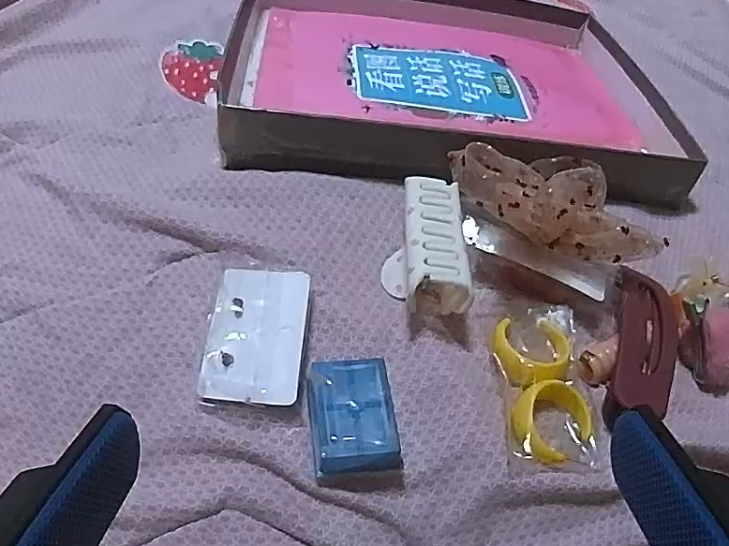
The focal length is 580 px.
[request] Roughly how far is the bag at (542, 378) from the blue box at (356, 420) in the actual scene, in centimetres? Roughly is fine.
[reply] ~9 cm
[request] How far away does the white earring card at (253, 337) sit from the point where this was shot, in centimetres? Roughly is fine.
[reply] Around 23 cm.
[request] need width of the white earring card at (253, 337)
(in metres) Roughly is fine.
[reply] Maybe 0.04 m.
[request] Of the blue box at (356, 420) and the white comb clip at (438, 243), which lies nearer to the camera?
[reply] The closer one is the blue box.
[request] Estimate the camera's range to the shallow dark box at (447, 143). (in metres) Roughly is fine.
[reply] The camera is 0.30 m from the shallow dark box at (447, 143).
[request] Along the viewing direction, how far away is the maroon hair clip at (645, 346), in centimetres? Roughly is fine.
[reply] Around 25 cm.
